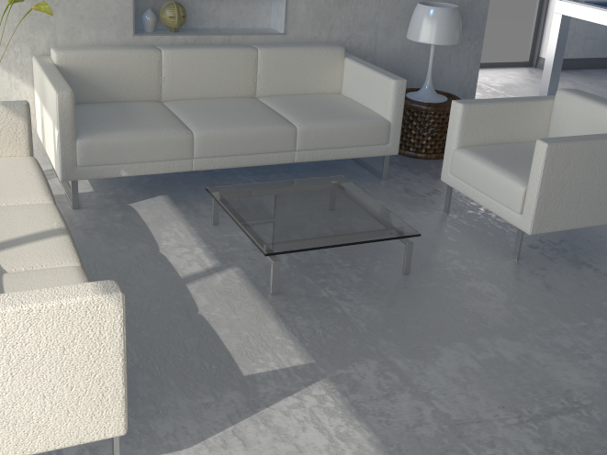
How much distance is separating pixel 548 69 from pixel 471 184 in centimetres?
320

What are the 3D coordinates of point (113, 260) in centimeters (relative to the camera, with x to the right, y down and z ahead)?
(-82, 14, 352)

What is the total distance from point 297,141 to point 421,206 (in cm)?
75

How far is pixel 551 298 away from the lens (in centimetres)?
347

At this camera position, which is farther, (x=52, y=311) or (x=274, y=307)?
(x=274, y=307)

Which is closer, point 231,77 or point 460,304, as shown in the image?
point 460,304

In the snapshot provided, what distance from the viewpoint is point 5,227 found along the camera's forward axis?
286 centimetres

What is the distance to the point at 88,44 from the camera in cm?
454

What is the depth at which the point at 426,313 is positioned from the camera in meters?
3.27

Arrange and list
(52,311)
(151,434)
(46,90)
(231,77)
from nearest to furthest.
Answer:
(52,311), (151,434), (46,90), (231,77)

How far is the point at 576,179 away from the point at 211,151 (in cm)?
179

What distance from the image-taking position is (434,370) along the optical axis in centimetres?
289

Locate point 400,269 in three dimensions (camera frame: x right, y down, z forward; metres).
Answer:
(0.44, 0.19, 3.64)

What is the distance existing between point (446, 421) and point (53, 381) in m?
1.25

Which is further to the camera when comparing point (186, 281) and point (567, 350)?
point (186, 281)

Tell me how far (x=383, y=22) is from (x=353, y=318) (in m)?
2.66

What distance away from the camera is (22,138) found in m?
3.57

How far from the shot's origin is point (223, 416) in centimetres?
257

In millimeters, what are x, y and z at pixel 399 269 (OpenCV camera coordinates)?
(431, 187, 3634)

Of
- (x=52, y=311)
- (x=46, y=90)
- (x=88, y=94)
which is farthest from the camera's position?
(x=88, y=94)

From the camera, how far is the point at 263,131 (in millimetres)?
4243

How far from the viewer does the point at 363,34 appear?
521 cm

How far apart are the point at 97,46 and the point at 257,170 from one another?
1110 millimetres
